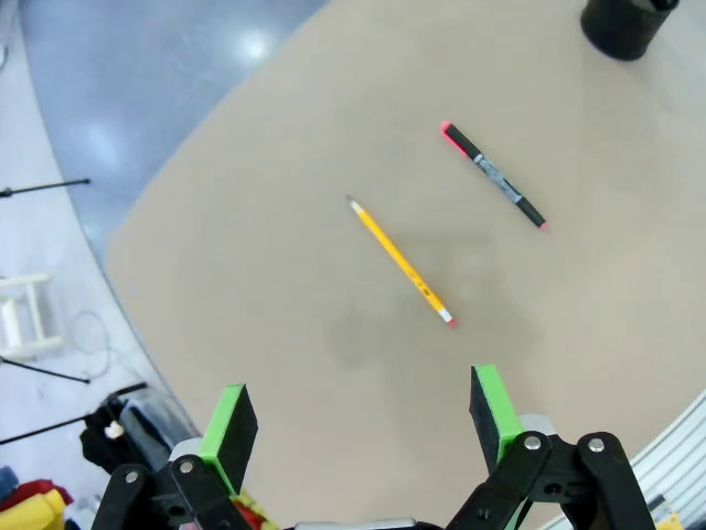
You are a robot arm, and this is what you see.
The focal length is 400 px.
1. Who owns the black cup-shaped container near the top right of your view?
I can't tell from the photo who owns the black container.
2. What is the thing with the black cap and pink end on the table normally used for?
Writing or marking
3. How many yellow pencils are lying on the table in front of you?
One
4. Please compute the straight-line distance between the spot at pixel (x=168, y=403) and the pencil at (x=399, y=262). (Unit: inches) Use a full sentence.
A straight line from the spot at pixel (x=168, y=403) to the pencil at (x=399, y=262) would be 63 inches long.
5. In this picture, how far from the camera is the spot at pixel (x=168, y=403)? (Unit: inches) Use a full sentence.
The spot at pixel (x=168, y=403) is at a depth of 62 inches.
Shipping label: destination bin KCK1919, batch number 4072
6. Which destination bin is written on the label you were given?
KCK1919
